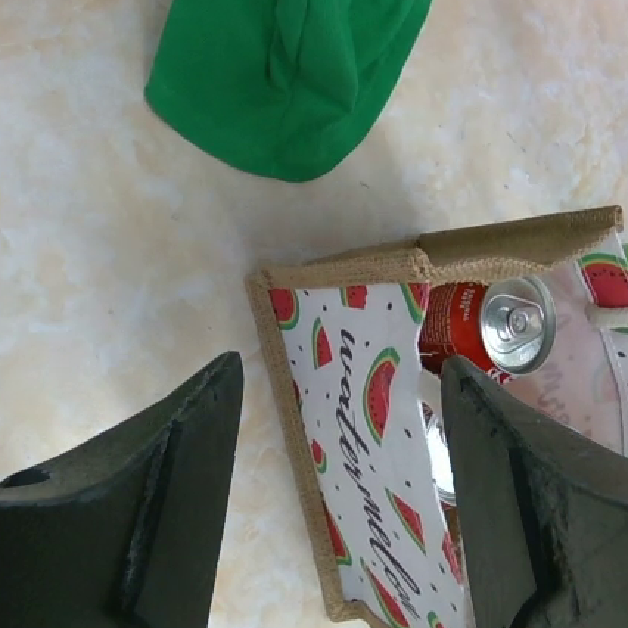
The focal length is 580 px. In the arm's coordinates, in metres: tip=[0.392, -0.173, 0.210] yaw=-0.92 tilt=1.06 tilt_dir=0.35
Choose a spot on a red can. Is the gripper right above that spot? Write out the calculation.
Red can: pixel (451, 332)
Where the gripper would land: (188, 368)
Error right in the image ≈ 0.109 m
Error up in the image ≈ 0.018 m
Image right, in the arm's axes = (cos(yaw), sin(yaw)) = (cos(-0.92), sin(-0.92)) = (0.606, -0.796)
Image up, in the arm's axes = (-sin(yaw), cos(yaw)) = (0.796, 0.606)
Move = error right · image right + error up · image up = 0.109 · (0.606, -0.796) + 0.018 · (0.796, 0.606) = (0.080, -0.076) m
Target = tip + move = (0.392, -0.173) + (0.080, -0.076) = (0.472, -0.249) m
Distance to move = √(0.080² + (-0.076)²) = 0.110 m
Lined up (within 0.02 m)? 0.110 ≥ 0.02, so no
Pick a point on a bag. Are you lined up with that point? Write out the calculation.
Bag: pixel (339, 319)
Where the gripper would land: (188, 368)
Error right in the image ≈ 0.051 m
Error up in the image ≈ 0.023 m
Image right, in the arm's axes = (cos(yaw), sin(yaw)) = (cos(-0.92), sin(-0.92)) = (0.606, -0.796)
Image up, in the arm's axes = (-sin(yaw), cos(yaw)) = (0.796, 0.606)
Move = error right · image right + error up · image up = 0.051 · (0.606, -0.796) + 0.023 · (0.796, 0.606) = (0.049, -0.027) m
Target = tip + move = (0.392, -0.173) + (0.049, -0.027) = (0.441, -0.200) m
Distance to move = √(0.049² + (-0.027)²) = 0.056 m
Lined up (within 0.02 m)? 0.056 ≥ 0.02, so no
